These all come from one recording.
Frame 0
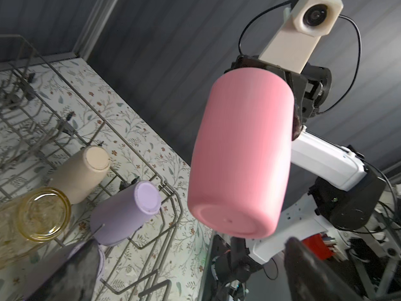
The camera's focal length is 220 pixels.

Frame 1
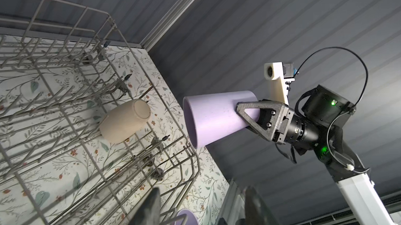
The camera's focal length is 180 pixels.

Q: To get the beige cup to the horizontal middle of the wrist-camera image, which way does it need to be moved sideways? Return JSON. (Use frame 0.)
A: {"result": "right"}
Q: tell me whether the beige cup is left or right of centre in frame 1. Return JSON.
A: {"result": "left"}
